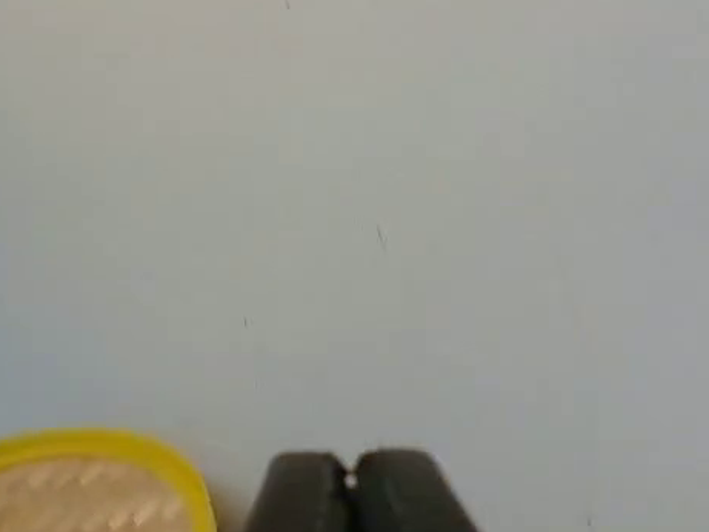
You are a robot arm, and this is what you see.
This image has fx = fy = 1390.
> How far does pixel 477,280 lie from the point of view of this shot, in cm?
~77.3 cm
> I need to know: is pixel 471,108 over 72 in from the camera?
No
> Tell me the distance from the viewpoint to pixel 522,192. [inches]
~29.2 in
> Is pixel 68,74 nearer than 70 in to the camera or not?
Yes
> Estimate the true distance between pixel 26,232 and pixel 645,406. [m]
~0.462 m
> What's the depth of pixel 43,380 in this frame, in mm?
~999 mm
